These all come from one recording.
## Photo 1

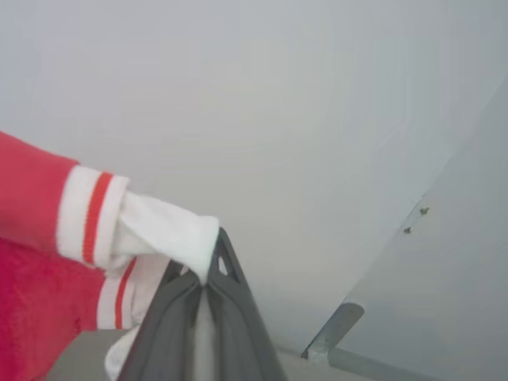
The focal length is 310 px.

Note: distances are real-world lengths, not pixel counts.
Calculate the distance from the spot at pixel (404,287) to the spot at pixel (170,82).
45.1cm
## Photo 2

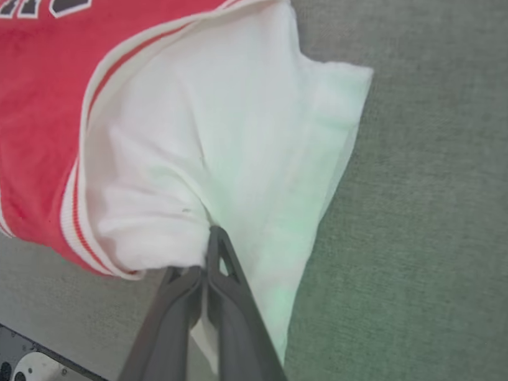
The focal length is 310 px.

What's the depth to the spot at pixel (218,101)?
12.3cm
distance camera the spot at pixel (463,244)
12.7cm
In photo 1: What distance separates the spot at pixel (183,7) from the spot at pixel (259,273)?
35.2cm
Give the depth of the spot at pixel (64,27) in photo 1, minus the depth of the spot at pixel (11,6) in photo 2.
10.5cm
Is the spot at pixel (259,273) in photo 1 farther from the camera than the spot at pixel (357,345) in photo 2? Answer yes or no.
Yes
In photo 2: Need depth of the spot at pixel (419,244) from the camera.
13.0cm
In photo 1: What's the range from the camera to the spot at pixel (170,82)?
28.3cm
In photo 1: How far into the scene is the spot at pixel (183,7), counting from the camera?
24.4cm
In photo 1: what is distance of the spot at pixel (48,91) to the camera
28.1cm
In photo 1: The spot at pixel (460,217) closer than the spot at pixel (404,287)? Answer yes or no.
Yes
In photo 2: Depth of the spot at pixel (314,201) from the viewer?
12.8cm
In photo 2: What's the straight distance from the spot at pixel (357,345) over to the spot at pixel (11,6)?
24.0cm
